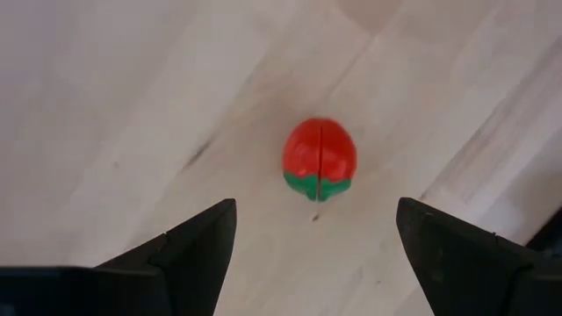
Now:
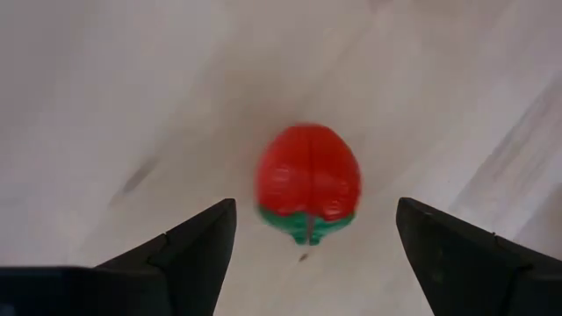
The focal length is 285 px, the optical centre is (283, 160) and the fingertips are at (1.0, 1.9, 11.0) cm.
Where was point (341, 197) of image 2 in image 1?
[341, 168]
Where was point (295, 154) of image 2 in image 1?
[310, 138]
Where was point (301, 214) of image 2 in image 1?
[313, 178]
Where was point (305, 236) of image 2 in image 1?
[315, 195]
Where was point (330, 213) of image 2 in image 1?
[333, 177]
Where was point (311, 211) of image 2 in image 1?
[319, 176]
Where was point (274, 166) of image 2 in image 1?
[295, 145]
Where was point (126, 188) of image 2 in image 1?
[193, 157]
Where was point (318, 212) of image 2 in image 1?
[324, 176]
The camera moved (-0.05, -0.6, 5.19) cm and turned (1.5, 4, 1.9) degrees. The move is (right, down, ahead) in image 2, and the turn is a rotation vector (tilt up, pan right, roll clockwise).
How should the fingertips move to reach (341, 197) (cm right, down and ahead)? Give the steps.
Match in image 1: (341, 168)
Lens distortion: small
With the camera's turn undone = (341, 168) rotated by (-1.5, -4, -1.9) degrees = (321, 174)
Disparity in y = 174 − 197 = -23 px
Pixels from centre = 174 − 160 = 14 px
Depth = (focal length × move down − pixels from centre × move ahead) ÷ disparity = (285 × (-0.6) − 14 × 5.19) ÷ (-23) = (-171 − 72.66) ÷ (-23) = -243.66 ÷ (-23) = 10.6 cm
Right of the camera = (x − centre x) × depth ÷ focal length = (341 − 283) × 10.6 ÷ 285 = 2.2 cm
Down from the camera = (y − centre y) × depth ÷ focal length = (197 − 160) × 10.6 ÷ 285 = 1.4 cm
From the fingertips = (right, down, depth) − fingertips = (2.2, 1.4, 10.6) − (1.0, 1.9, 11.0) = (1.2, -0.5, -0.4) cm
Between the fingers? yes
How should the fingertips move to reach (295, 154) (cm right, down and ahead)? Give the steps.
Match in image 1: (310, 138)
Lens distortion: small
With the camera's turn undone = (310, 138) rotated by (-1.5, -4, -1.9) degrees = (289, 145)
Disparity in y = 145 − 154 = -9 px, too small to triangulate
Depth ≈ 10.5 cm
Right of the camera = (x − centre x) × depth ÷ focal length = (295 − 283) × 10.5 ÷ 285 = 0.4 cm
Down from the camera = (y − centre y) × depth ÷ focal length = (154 − 160) × 10.5 ÷ 285 = -0.2 cm
From the fingertips = (right, down, depth) − fingertips = (0.4, -0.2, 10.5) − (1.0, 1.9, 11.0) = (-0.6, -2.1, -0.5) cm
Between the fingers? no
